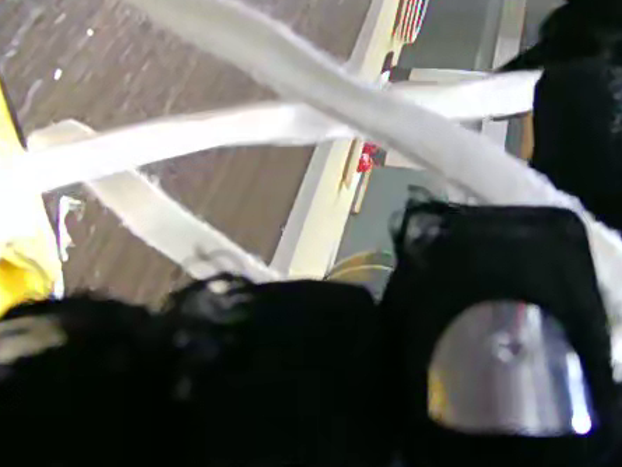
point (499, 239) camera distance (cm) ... 6.5
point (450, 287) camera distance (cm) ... 6.4
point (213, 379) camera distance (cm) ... 6.5
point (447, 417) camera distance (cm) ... 6.0
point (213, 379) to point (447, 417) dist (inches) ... 0.8
